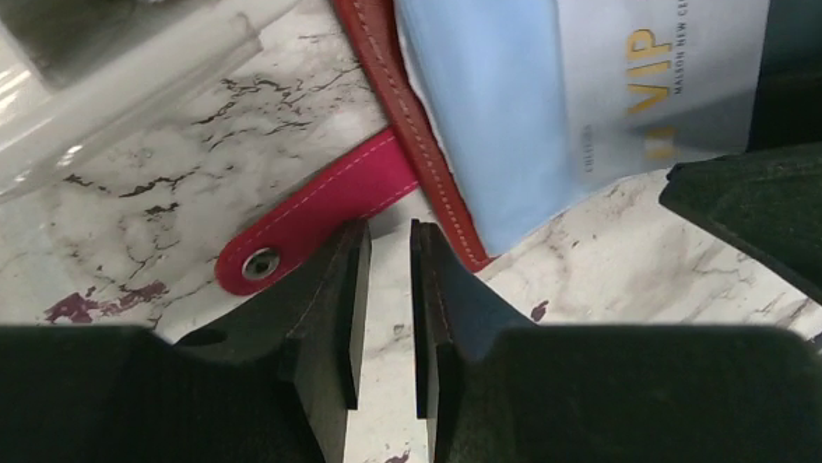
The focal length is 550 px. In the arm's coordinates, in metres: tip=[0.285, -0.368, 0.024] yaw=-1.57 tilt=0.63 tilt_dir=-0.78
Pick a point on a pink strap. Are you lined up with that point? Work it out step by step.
Pink strap: at (371, 178)
Going straight down, the gripper lands at: (378, 221)
Error right in the picture ≈ -0.003 m
Error up in the picture ≈ 0.016 m
Picture right, in the arm's axes = (cos(yaw), sin(yaw)) = (cos(-1.57), sin(-1.57)) = (0.001, -1.000)
Picture up, in the arm's axes = (-sin(yaw), cos(yaw)) = (1.000, 0.001)
Move = error right · picture right + error up · picture up = -0.003 · (0.001, -1.000) + 0.016 · (1.000, 0.001) = (0.016, 0.003) m
New position = tip + move = (0.285, -0.368) + (0.016, 0.003) = (0.301, -0.365) m
Length of the move = √(0.016² + 0.003²) = 0.016 m
Lined up (within 0.02 m)? 0.016 < 0.02, so yes
